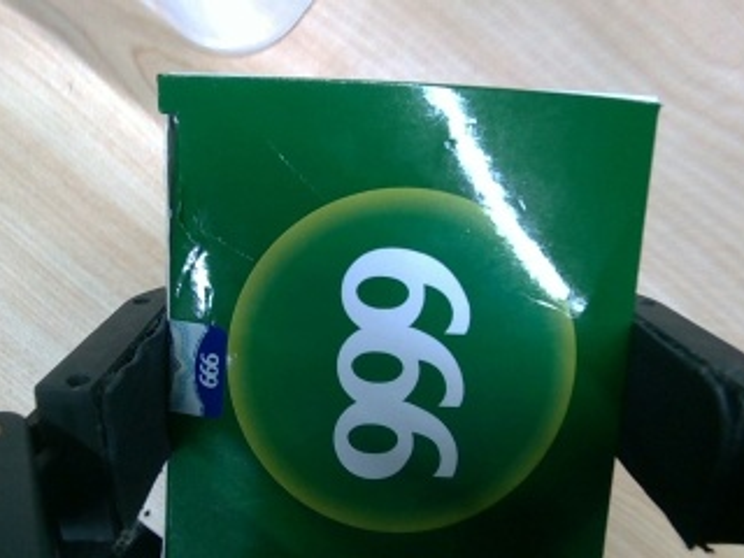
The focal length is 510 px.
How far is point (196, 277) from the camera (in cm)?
7.9
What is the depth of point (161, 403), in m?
0.079
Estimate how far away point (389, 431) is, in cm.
8.0
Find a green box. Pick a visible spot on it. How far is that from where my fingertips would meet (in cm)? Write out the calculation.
Where the fingertips would meet: at (378, 308), depth ≈ 11.2 cm
Green box: at (405, 226), depth ≈ 7.6 cm
Forward = object depth − fingertip depth = 7.6 − 11.2 = -3.6 cm
Right of the fingertips ≈ 0.1 cm
Down from the fingertips ≈ -1.4 cm
Total distance = √(forward² + right² + down²) = √((-3.6)² + 0.1² + (-1.4)²) = 3.9 cm
